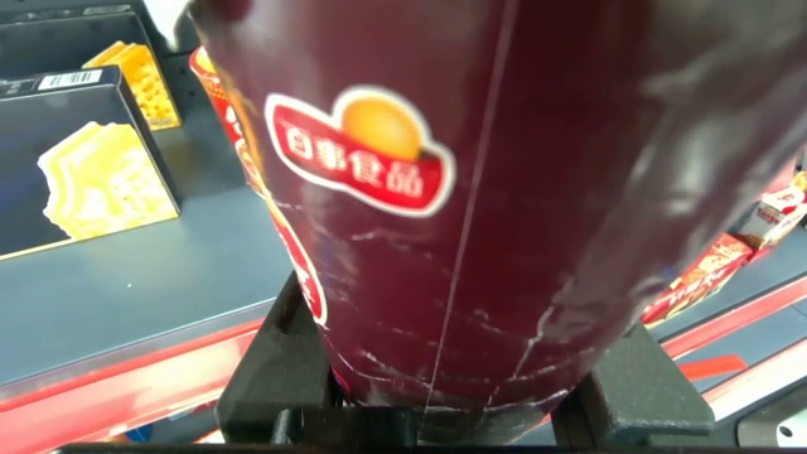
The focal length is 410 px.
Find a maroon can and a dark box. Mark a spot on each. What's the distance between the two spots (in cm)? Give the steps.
Maroon can: pixel (513, 149), depth ≈ 3.3 cm
Dark box: pixel (85, 187), depth ≈ 26.2 cm
Difference in the image plane ≈ 21.6 cm
Depth difference = 26.2 − 3.3 = 22.9 cm
Total distance = √(difference in the image plane² + depth difference²) = √(21.6² + 22.9²) = 31.5 cm
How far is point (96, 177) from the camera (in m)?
0.26
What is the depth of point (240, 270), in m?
0.27
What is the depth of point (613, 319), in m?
0.05
